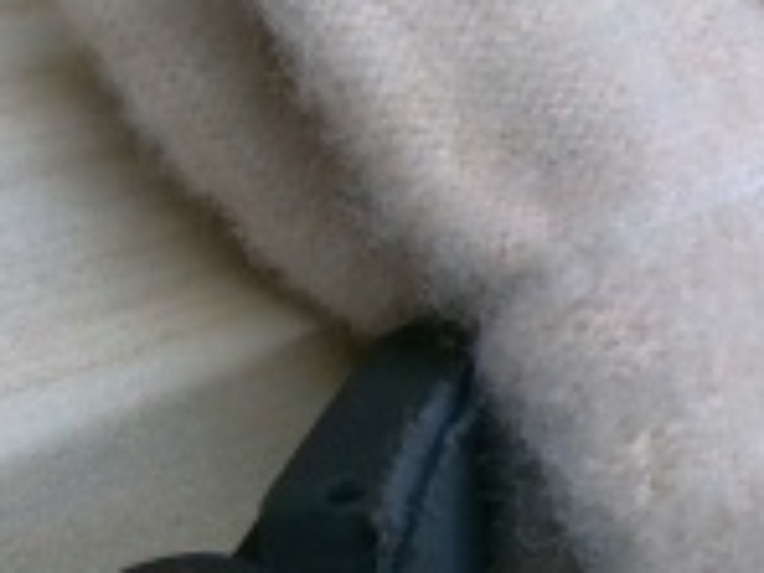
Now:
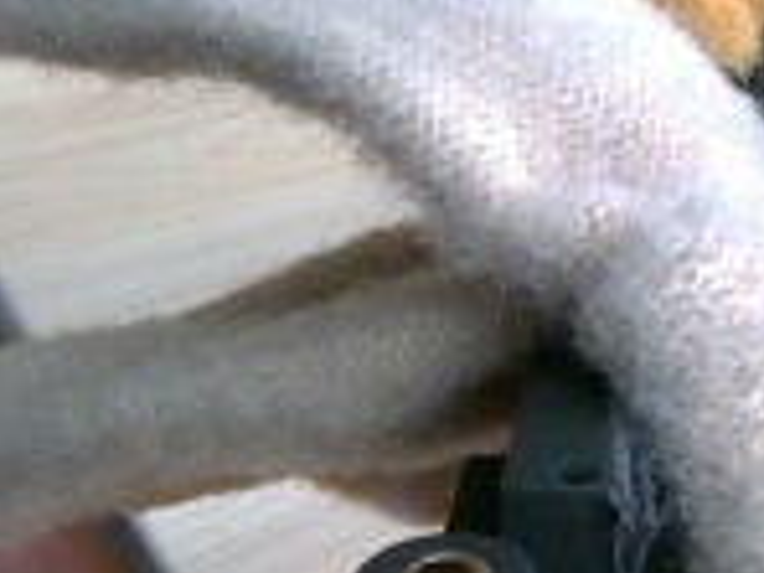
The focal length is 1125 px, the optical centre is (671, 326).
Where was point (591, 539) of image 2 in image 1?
on the gripper
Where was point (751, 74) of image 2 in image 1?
moved
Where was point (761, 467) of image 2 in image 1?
moved
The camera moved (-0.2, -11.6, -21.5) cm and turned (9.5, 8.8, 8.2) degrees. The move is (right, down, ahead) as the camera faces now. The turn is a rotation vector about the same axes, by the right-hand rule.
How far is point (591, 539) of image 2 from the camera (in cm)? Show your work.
Same point in image 1: it moves with the camera, so can't triangulate
Depth by eye ≈ 7.2 cm
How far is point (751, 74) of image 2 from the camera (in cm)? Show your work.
Same point in image 1: it moved, so can't triangulate
Depth by eye ≈ 12.7 cm
